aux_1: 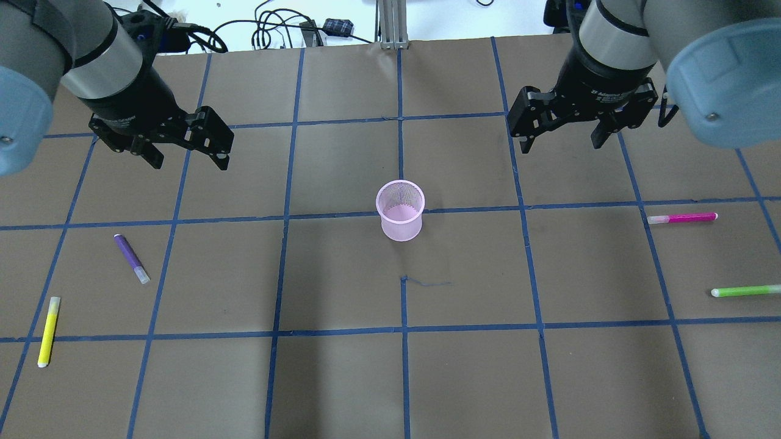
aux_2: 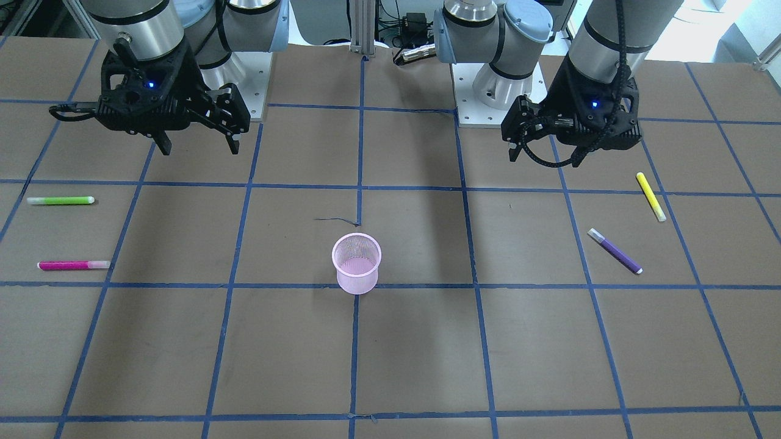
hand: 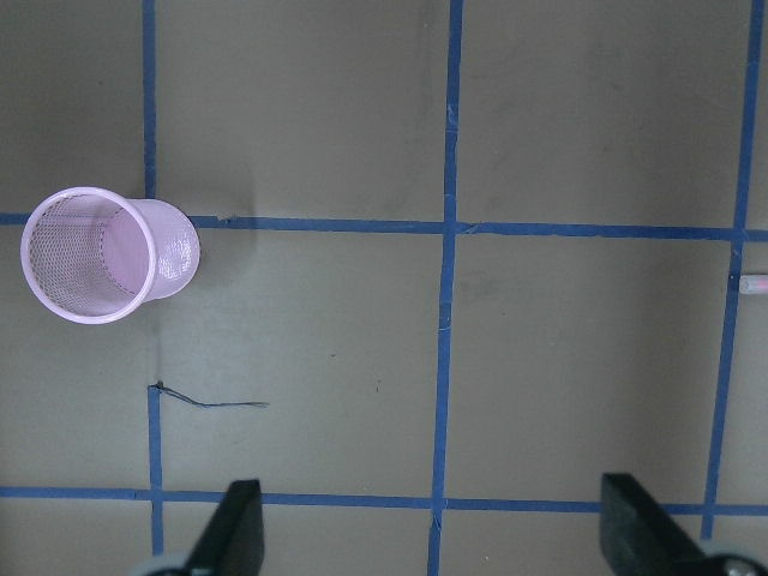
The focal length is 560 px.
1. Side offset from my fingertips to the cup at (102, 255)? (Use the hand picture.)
Left 9.7 inches.
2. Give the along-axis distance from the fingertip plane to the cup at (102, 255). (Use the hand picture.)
Roughly 11.9 inches.
